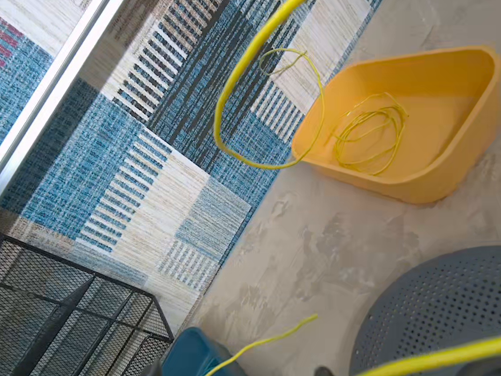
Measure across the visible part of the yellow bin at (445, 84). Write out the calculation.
Physical span ≈ 24.2 cm
Edges: (324, 89), (494, 138)
Span in the image = √((494 - 324)² + (138 - 89)²) = 177 px
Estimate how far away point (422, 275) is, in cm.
24.4
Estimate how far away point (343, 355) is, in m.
0.33
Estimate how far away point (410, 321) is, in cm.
23.5
